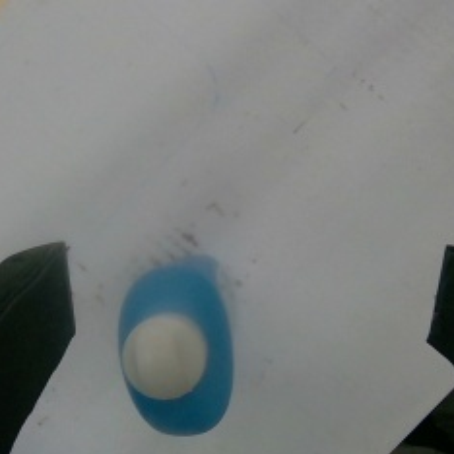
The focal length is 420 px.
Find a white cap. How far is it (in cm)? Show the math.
Location: (165, 346)
Endpoints: (164, 313), (164, 398)
Size in pixels = 398 - 313 = 85 px
True size ≈ 3.2 cm
Distance from the camera = focal length * true size / size in pixels = 420 * 3.2 / 85 = 15.8 cm
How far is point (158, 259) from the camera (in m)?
0.354
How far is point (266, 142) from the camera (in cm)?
35.2
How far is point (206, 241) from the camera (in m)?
0.352
